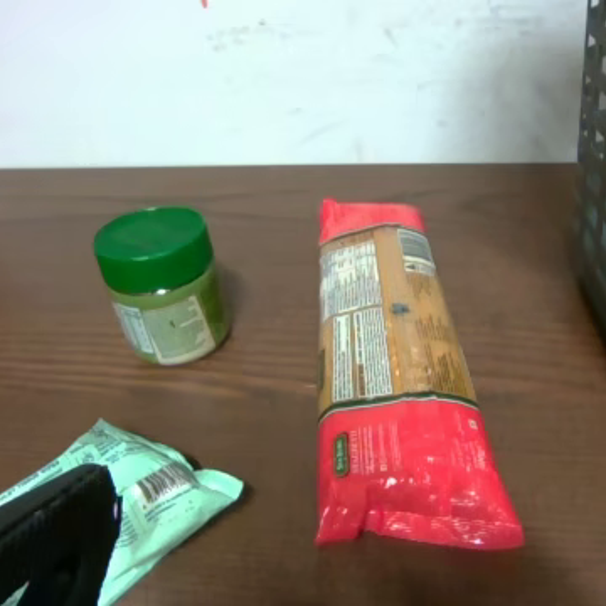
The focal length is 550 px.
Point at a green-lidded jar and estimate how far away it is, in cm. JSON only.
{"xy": [154, 244], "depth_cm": 31.8}
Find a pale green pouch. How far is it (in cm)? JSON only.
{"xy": [172, 495], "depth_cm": 24.0}
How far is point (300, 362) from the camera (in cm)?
35.5
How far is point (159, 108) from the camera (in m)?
0.59
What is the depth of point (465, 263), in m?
0.44
